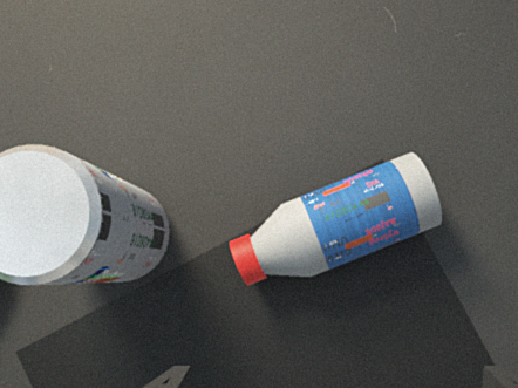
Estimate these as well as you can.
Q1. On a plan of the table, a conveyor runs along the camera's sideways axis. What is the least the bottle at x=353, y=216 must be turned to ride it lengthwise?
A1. Approximately 21°.

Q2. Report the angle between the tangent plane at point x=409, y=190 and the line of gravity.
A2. Approximately 88°.

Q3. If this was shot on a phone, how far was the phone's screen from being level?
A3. Approximately 11°.

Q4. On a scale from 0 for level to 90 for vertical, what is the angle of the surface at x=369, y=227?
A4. Approximately 27°.

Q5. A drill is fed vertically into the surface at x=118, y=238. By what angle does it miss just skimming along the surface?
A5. Approximately 0°.

